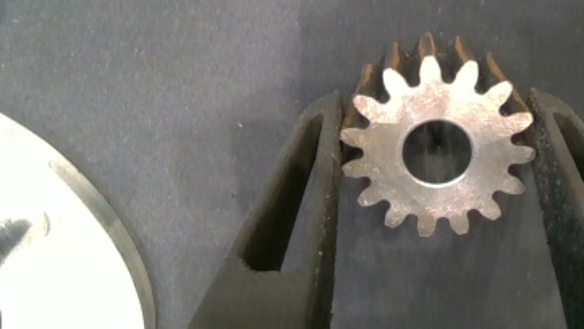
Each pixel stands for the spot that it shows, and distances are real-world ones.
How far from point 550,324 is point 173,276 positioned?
0.382 ft

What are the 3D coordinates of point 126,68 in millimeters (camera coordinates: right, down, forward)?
(-42, -25, 144)

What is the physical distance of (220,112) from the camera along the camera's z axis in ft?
0.473

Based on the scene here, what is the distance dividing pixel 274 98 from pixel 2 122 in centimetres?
7.3

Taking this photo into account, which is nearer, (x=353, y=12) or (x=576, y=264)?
(x=576, y=264)

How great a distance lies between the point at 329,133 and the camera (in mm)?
108

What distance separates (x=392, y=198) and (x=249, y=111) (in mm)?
46

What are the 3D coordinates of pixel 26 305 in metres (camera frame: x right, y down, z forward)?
(-0.078, 0.042, 0.175)

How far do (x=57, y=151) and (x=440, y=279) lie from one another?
0.115 meters

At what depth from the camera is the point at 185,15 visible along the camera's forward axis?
135 mm

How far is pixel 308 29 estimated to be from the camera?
0.425 feet

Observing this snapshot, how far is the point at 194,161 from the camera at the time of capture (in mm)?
152

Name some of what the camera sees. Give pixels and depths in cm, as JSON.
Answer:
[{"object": "white disc", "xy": [86, 245], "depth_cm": 16.1}]

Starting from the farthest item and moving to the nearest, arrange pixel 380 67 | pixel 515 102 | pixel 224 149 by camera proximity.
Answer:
pixel 224 149 > pixel 380 67 > pixel 515 102

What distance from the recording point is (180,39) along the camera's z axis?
0.452ft

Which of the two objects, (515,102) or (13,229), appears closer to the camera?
(515,102)

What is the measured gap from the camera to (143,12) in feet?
0.449

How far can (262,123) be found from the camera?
143 mm
